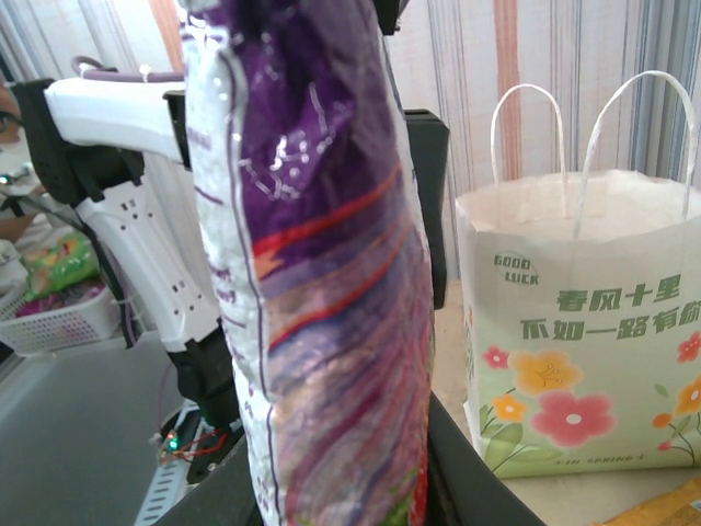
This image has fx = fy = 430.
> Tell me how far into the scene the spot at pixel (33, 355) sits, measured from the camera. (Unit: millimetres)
860
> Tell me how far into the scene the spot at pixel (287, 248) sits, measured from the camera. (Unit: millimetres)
54
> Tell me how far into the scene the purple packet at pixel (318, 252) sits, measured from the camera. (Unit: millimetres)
55
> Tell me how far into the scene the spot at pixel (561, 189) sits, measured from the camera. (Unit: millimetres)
453
